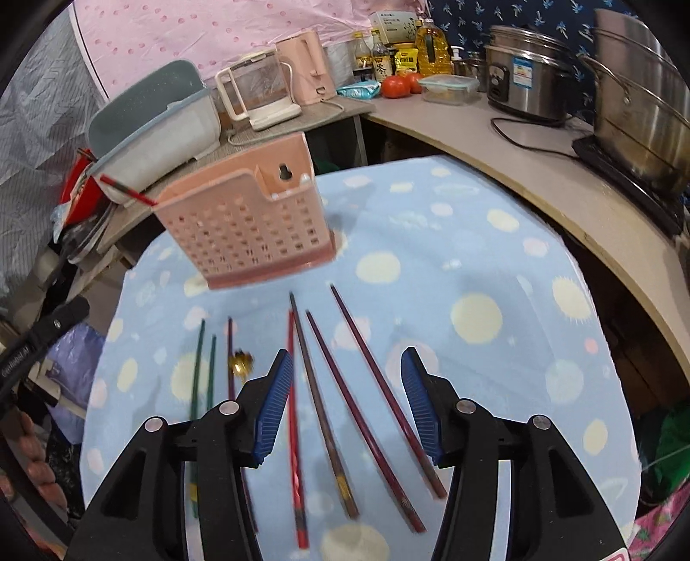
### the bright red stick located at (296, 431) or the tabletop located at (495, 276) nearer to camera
The bright red stick.

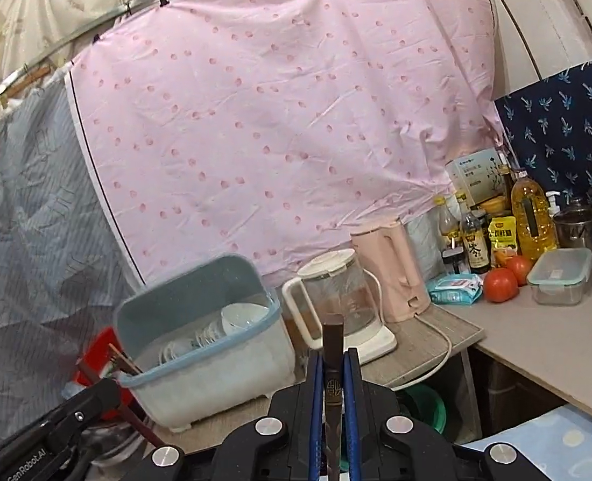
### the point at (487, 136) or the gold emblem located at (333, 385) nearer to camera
The gold emblem located at (333, 385).

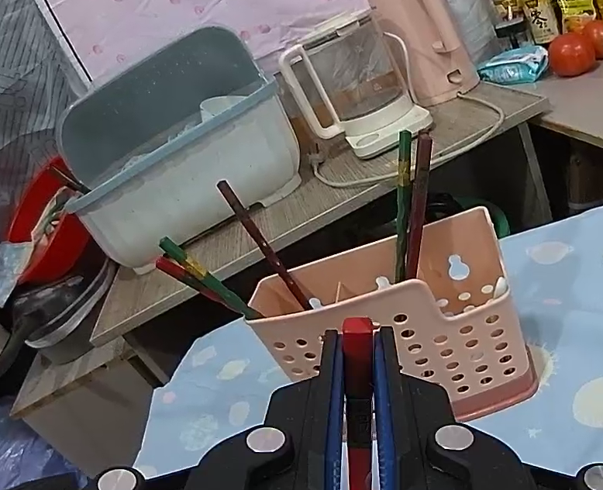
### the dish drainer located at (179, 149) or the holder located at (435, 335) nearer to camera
The holder.

